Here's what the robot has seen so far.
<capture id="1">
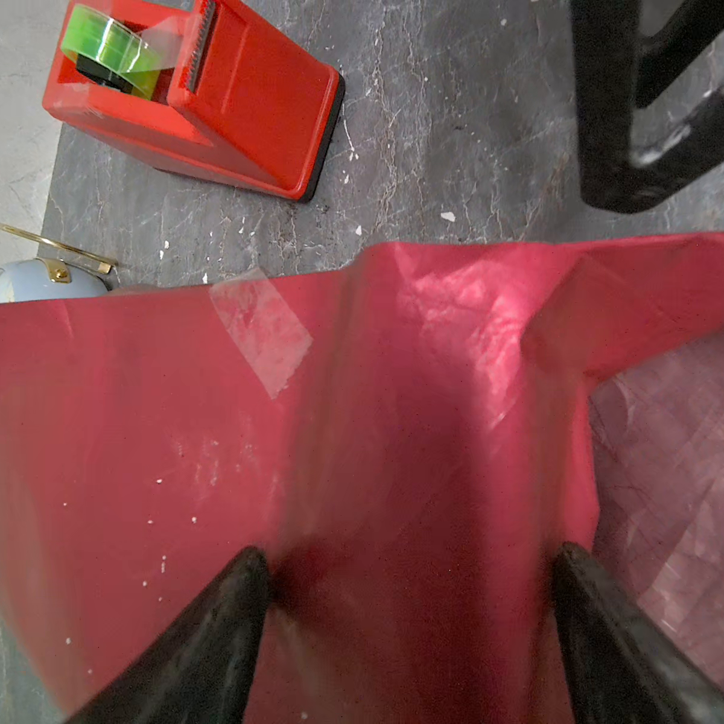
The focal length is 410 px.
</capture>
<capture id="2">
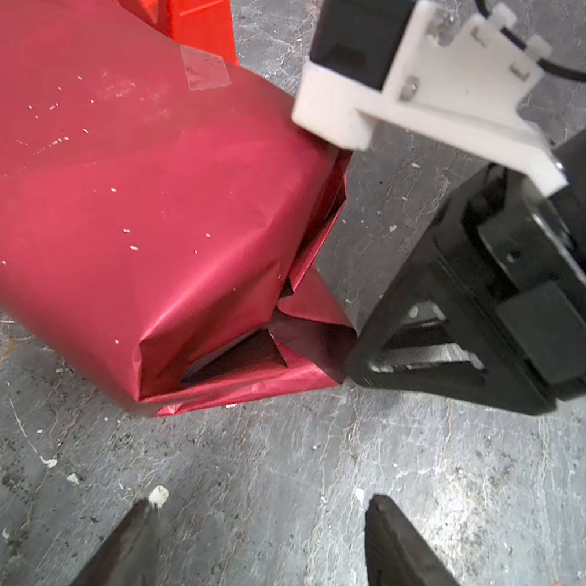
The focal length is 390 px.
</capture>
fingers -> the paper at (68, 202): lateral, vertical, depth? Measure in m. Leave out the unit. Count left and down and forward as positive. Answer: 0.067, -0.057, 0.077
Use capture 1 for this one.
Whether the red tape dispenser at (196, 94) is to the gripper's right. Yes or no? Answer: no
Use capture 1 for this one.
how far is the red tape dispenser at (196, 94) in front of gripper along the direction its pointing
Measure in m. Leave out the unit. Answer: 0.115
